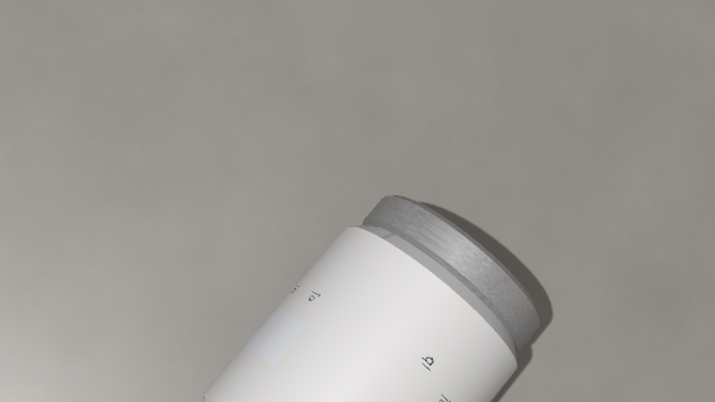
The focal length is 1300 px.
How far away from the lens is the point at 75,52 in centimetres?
53.3

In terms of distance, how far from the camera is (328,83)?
21.29 inches

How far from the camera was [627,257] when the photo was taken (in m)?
0.54

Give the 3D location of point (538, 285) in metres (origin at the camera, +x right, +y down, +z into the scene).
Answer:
(0.074, 0.035, 0.533)

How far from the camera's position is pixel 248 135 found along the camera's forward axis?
1.749ft

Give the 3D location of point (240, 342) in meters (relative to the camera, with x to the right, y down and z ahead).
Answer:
(-0.046, 0.056, 0.516)

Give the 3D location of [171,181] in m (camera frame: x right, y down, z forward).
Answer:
(-0.074, -0.008, 0.526)

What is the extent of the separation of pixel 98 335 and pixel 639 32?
10.21 inches

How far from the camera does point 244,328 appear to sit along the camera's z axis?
518 millimetres

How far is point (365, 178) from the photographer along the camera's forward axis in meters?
0.53

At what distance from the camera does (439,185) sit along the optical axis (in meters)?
0.54

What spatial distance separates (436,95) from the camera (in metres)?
0.54

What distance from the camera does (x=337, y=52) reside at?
544mm
